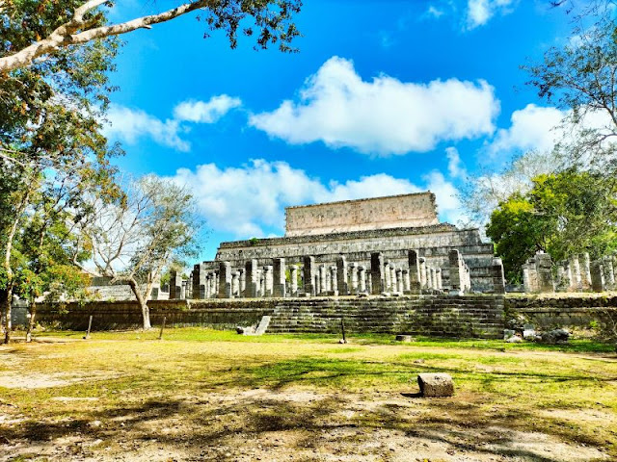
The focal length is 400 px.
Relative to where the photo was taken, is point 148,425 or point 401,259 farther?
point 401,259

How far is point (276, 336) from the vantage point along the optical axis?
12852 millimetres

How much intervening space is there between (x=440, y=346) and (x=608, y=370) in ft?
12.2

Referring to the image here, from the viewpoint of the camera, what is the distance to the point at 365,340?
35.7 ft

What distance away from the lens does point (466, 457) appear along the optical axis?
106 inches

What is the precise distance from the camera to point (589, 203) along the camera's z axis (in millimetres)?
11234

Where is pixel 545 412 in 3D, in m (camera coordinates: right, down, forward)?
(2.21, 1.70, 3.75)

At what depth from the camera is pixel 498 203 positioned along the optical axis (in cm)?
3009

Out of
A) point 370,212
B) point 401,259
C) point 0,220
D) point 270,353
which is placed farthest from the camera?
point 370,212

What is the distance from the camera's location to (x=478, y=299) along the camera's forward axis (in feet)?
41.8

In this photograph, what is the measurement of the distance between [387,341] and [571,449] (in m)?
7.86

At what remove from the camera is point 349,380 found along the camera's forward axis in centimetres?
530

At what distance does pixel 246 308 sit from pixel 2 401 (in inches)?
467

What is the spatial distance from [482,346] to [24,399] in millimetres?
8613

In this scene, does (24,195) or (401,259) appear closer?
(24,195)

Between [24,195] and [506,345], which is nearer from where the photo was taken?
[506,345]

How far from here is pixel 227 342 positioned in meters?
11.6

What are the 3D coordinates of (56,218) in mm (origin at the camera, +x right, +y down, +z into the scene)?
(-7792, -402, 12398)

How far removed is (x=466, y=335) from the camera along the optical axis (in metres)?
11.2

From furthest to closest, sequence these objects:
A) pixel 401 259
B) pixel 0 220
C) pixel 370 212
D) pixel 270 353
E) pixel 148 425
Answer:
pixel 370 212 > pixel 401 259 > pixel 0 220 > pixel 270 353 > pixel 148 425

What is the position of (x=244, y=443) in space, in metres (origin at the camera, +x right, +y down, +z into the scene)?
(-0.48, 1.60, 3.02)

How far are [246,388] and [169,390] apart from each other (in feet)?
3.09

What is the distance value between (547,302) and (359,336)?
5.64 m
